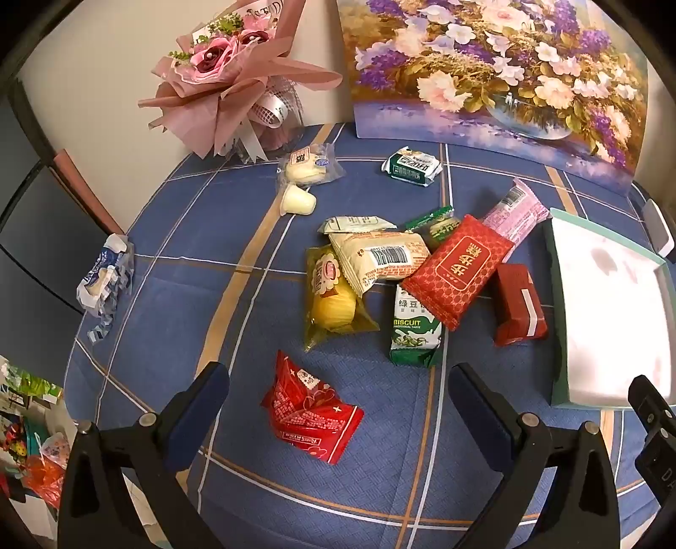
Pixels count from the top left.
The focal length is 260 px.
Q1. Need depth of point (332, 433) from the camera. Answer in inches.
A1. Around 6.4 inches

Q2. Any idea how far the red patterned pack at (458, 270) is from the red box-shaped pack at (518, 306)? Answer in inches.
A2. Around 2.6 inches

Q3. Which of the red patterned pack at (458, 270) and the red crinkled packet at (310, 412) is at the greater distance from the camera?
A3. The red patterned pack

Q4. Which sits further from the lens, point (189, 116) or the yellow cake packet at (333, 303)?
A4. Point (189, 116)

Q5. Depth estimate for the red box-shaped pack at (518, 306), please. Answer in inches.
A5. Around 7.5 inches

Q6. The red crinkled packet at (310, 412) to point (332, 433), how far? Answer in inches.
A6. Around 0.9 inches

